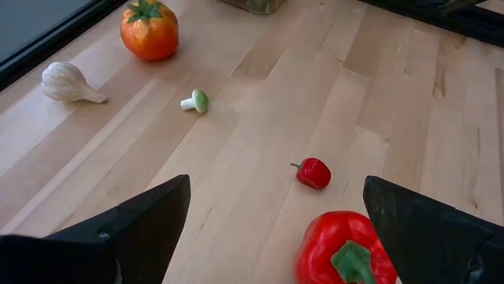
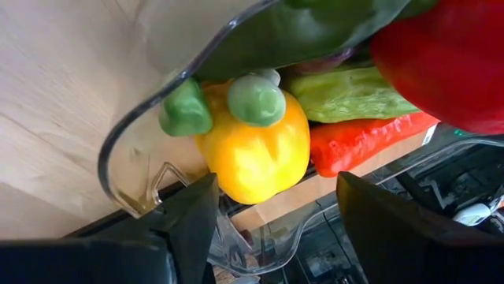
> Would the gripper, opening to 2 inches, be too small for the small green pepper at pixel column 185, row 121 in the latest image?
No
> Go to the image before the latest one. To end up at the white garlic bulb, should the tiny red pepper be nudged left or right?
Left
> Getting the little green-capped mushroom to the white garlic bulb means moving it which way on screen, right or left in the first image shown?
Left
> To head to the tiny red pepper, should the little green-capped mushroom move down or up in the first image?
Down
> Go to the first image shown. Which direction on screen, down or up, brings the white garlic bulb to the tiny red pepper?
Down
